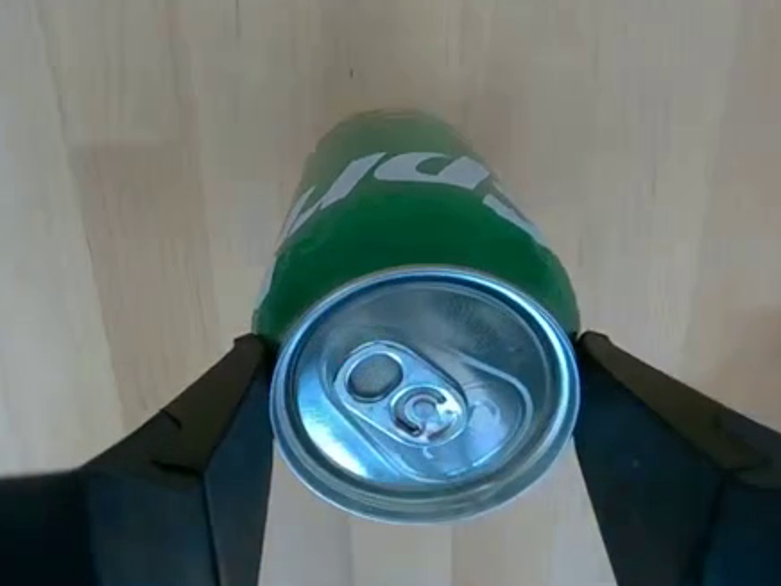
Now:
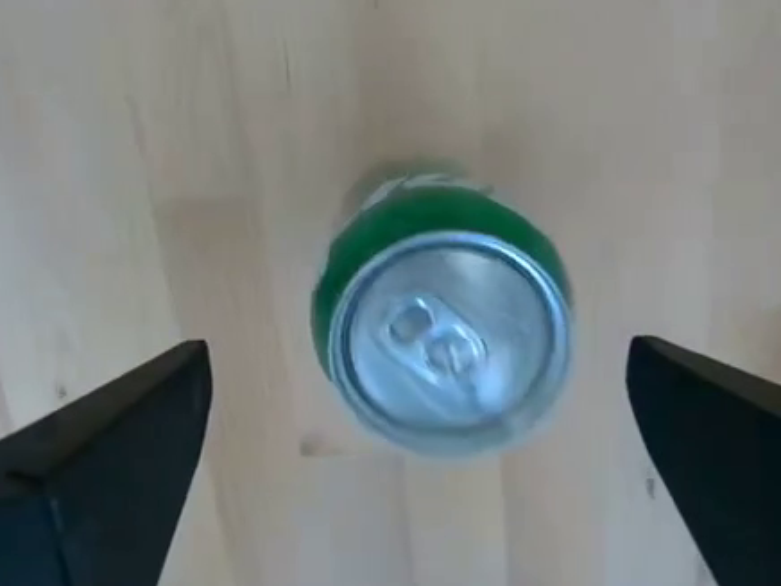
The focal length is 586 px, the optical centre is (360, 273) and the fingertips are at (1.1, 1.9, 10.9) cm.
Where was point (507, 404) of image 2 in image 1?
[489, 472]
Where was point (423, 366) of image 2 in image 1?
[388, 424]
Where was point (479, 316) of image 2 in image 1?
[461, 369]
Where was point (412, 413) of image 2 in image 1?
[368, 470]
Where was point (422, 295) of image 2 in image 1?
[391, 341]
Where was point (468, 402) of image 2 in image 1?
[440, 465]
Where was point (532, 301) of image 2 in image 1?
[534, 350]
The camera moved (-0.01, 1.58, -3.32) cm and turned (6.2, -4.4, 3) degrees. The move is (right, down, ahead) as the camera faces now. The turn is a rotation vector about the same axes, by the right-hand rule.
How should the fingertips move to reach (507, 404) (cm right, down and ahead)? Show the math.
Match in image 1: (489, 472)
Lens distortion: small
With the camera's turn undone = (489, 472) rotated by (-6.2, 4.4, -3) degrees = (557, 542)
Disparity in y = 542 − 404 = 138 px
Pixels from centre = 542 − 273 = 269 px
Depth = (focal length × move down − pixels from centre × move ahead) / disparity = (586 × 1.58 − 269 × (-3.32)) / 138 = (925.88 − (-893.08)) / 138 = 1818.96 / 138 = 13.2 cm
Right of the camera = (x − centre x) × depth / focal length = (507 − 360) × 13.2 / 586 = 3.3 cm
Down from the camera = (y − centre y) × depth / focal length = (404 − 273) × 13.2 / 586 = 3.0 cm
From the fingertips = (right, down, depth) − fingertips = (3.3, 3.0, 13.2) − (1.1, 1.9, 10.9) = (2.2, 1.1, 2.3) cm
Is that point where the fingertips would close? no
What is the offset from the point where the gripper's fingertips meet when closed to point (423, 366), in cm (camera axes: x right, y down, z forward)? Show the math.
Match in image 1: (388, 424)
Lens distortion: small
With the camera's turn undone = (388, 424) rotated by (-6.2, 4.4, -3) degrees = (445, 492)
Disparity in y = 492 − 366 = 126 px
Pixels from centre = 492 − 273 = 219 px
Depth = (focal length × move down − pixels from centre × move ahead) / disparity = (586 × 1.58 − 219 × (-3.32)) / 126 = (925.88 − (-727.08)) / 126 = 1652.96 / 126 = 13.1 cm
Right of the camera = (x − centre x) × depth / focal length = (423 − 360) × 13.1 / 586 = 1.4 cm
Down from the camera = (y − centre y) × depth / focal length = (366 − 273) × 13.1 / 586 = 2.1 cm
From the fingertips = (right, down, depth) − fingertips = (1.4, 2.1, 13.1) − (1.1, 1.9, 10.9) = (0.3, 0.2, 2.2) cm
Is that point where the fingertips would close? no
